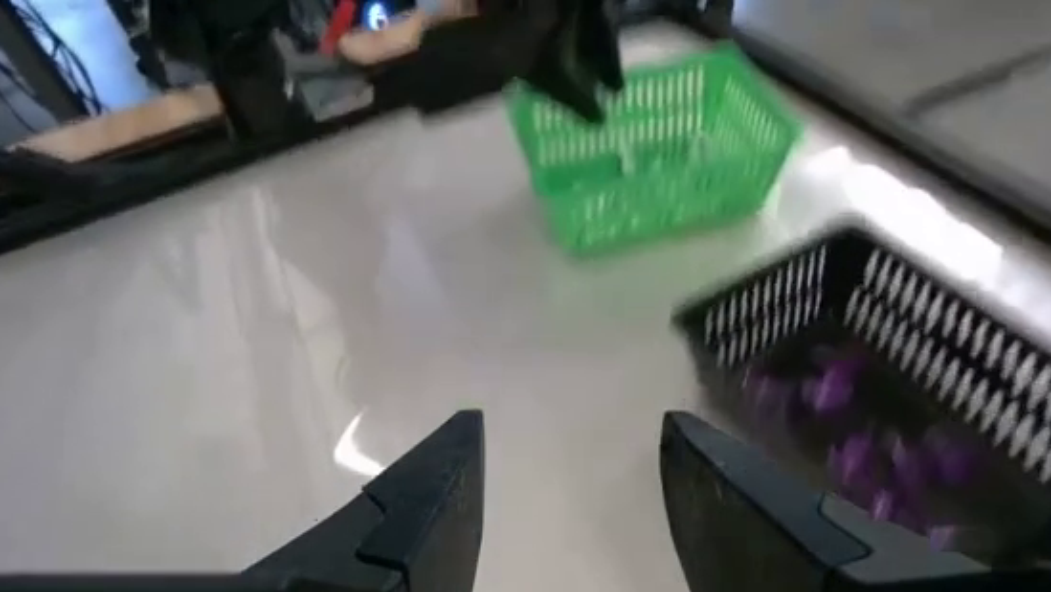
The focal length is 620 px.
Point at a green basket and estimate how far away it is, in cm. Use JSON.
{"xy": [649, 175], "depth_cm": 33.6}
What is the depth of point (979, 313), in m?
0.254
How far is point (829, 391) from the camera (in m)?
0.293
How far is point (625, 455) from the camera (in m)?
0.290
